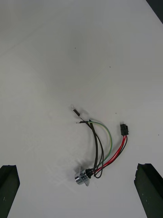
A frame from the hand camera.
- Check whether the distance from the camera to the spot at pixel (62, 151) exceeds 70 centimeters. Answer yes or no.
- no
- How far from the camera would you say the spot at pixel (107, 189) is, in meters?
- Somewhere near 0.317 meters.
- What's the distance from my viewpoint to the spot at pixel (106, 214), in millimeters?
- It's roughly 317 millimeters from the lens.
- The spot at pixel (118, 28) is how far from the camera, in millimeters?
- It's about 316 millimeters away.
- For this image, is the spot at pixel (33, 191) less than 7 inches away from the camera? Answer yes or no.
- no
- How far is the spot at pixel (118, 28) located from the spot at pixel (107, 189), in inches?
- About 15.1 inches.
